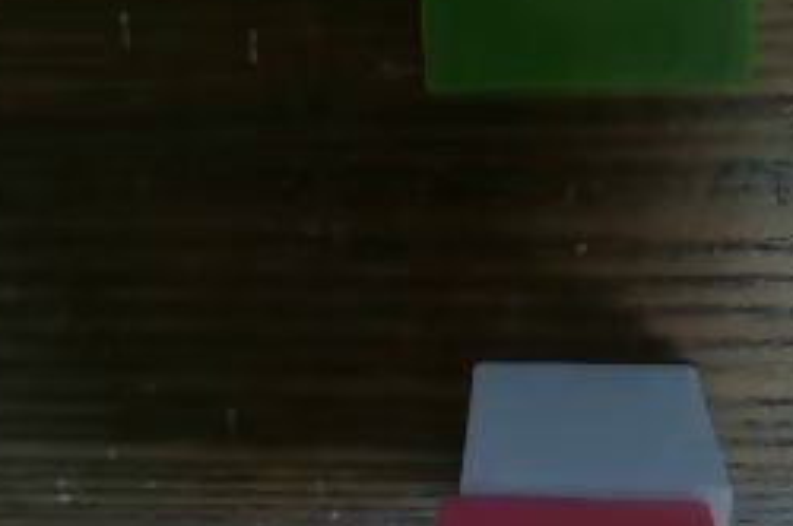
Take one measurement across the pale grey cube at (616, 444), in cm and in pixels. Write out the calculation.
Physical size ≈ 2.7 cm
Edge pixels: (466, 425), (724, 459)
Size in pixels = √((724 - 466)² + (459 - 425)²) = 260 px
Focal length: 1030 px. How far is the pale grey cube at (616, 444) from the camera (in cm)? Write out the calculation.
Distance from the camera = focal length · physical size / size in pixels = 1030 · 2.7 / 260 = 10.7 cm
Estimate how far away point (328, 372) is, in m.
0.120
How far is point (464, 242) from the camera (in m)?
0.113
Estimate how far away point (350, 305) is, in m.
0.116
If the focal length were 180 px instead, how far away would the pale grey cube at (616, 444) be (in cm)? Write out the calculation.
Distance from the camera = focal length · physical size / size in pixels = 180 · 2.7 / 260 = 1.9 cm
